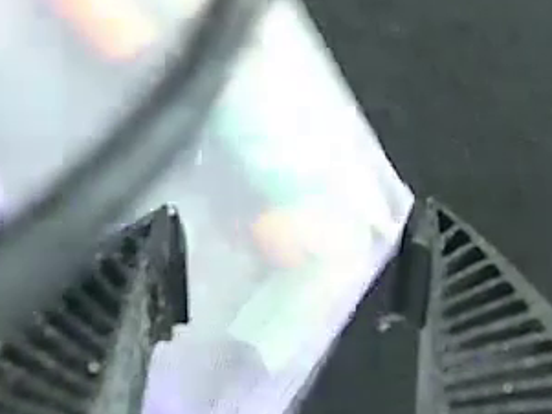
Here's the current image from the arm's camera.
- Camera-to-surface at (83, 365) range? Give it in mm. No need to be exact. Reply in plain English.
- I'd estimate 107 millimeters.
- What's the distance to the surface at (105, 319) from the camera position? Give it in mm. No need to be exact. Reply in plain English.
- 114 millimeters, roughly.
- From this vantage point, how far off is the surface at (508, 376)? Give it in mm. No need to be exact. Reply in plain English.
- 103 millimeters from the camera.
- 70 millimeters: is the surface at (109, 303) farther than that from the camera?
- Yes.
